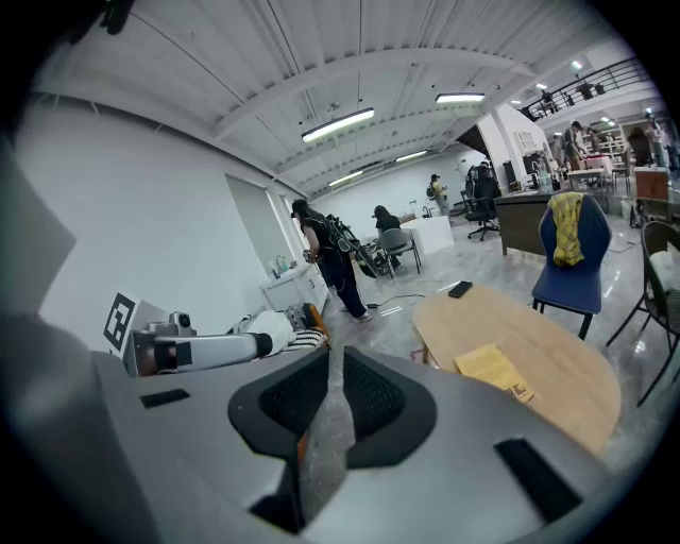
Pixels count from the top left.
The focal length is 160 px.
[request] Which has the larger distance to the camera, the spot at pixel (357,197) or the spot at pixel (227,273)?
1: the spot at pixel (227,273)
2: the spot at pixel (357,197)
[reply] 2
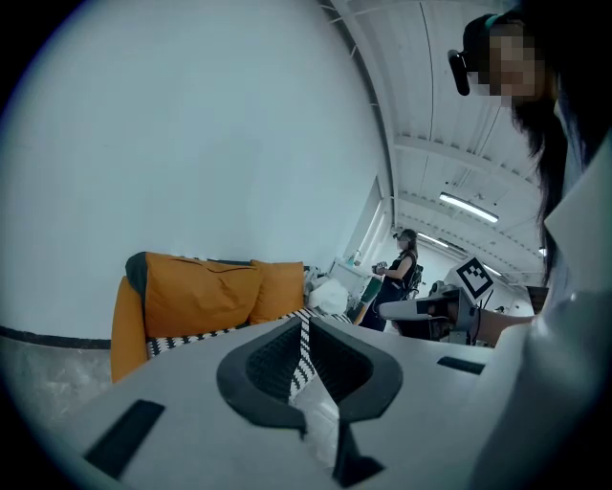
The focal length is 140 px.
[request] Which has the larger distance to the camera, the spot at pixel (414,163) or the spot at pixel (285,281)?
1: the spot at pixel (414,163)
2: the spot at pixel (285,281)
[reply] 1
